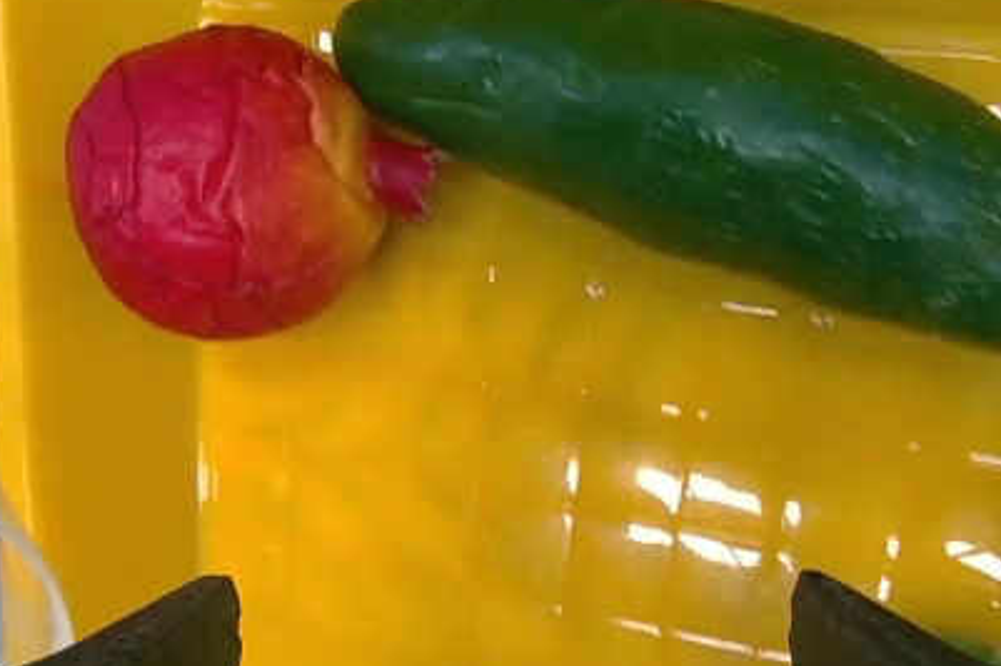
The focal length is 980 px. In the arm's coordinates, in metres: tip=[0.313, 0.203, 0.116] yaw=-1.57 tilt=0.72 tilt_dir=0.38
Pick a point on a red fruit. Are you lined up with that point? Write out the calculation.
Red fruit: at (223, 175)
Spot straight below the gripper: (642, 469)
Error right in the image ≈ -0.069 m
Error up in the image ≈ 0.066 m
Image right, in the arm's axes = (cos(yaw), sin(yaw)) = (cos(-1.57), sin(-1.57)) = (0.001, -1.000)
Image up, in the arm's axes = (-sin(yaw), cos(yaw)) = (1.000, 0.001)
Move = error right × image right + error up × image up = -0.069 × (0.001, -1.000) + 0.066 × (1.000, 0.001) = (0.066, 0.069) m
Goal = tip + move = (0.313, 0.203) + (0.066, 0.069) = (0.379, 0.272) m
Distance to move = √(0.066² + 0.069²) = 0.095 m
Lined up (within 0.02 m)? 0.095 ≥ 0.02, so no
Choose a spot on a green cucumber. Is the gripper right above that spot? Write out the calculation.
Green cucumber: at (747, 150)
Spot straight below the gripper: (642, 469)
Error right in the image ≈ 0.026 m
Error up in the image ≈ 0.069 m
Image right, in the arm's axes = (cos(yaw), sin(yaw)) = (cos(-1.57), sin(-1.57)) = (0.001, -1.000)
Image up, in the arm's axes = (-sin(yaw), cos(yaw)) = (1.000, 0.001)
Move = error right × image right + error up × image up = 0.026 × (0.001, -1.000) + 0.069 × (1.000, 0.001) = (0.069, -0.026) m
Goal = tip + move = (0.313, 0.203) + (0.069, -0.026) = (0.382, 0.177) m
Distance to move = √(0.069² + (-0.026)²) = 0.074 m
Lined up (within 0.02 m)? 0.074 ≥ 0.02, so no
